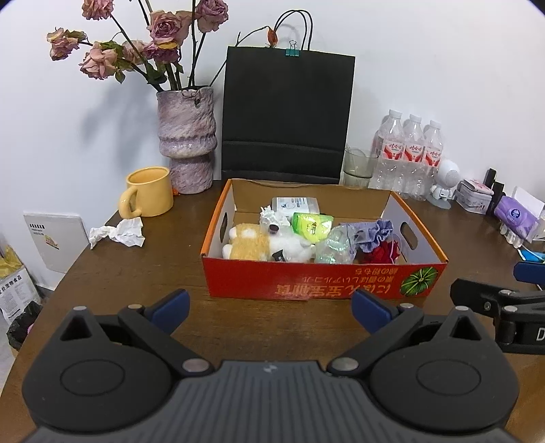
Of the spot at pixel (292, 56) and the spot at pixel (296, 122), the spot at pixel (296, 122) is lower.
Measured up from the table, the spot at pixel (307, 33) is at 38.4 cm.
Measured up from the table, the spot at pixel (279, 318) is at 0.0 cm.
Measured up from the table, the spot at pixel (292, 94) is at 23.0 cm.
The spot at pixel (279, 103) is 21.1 cm above the table.
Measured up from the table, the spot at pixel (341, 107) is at 21.6 cm.
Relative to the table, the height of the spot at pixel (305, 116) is 18.9 cm.
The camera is 25.8 cm above the table.
